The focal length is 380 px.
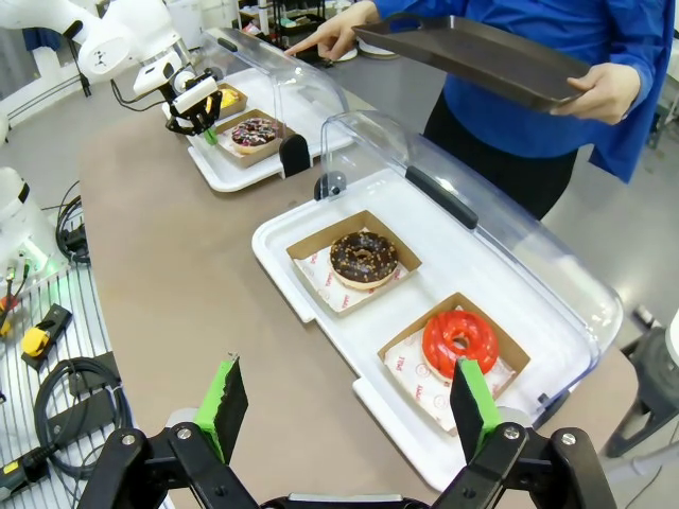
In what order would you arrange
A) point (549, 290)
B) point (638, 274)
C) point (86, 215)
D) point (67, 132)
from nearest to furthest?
point (549, 290), point (86, 215), point (638, 274), point (67, 132)

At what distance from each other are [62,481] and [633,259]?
2476 mm

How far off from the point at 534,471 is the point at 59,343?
2.733 feet

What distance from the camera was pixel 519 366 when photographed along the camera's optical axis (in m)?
0.43

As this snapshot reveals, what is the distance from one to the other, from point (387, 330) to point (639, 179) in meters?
2.76

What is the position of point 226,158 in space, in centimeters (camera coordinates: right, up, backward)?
(-22.4, 20.4, -71.5)

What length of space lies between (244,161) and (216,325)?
32.4 cm

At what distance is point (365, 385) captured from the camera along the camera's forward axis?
0.41 m

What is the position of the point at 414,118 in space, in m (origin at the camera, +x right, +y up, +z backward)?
(0.502, 0.977, -2.445)

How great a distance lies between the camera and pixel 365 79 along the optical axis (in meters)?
2.81

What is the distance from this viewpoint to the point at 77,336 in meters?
0.64

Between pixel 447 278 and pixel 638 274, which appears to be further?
pixel 638 274

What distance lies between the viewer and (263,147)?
2.231 feet

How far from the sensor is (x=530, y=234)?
35.1cm

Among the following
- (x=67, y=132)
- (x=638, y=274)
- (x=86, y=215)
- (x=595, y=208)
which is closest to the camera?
(x=86, y=215)

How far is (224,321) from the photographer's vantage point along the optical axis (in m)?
0.50

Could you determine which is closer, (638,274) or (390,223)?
(390,223)

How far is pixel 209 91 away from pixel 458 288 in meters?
0.50

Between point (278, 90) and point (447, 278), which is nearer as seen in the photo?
point (447, 278)

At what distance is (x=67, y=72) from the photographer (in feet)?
8.96

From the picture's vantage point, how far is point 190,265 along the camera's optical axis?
557mm

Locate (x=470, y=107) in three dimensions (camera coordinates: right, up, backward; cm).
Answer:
(23.9, 28.3, -63.7)

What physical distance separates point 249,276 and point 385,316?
0.665ft
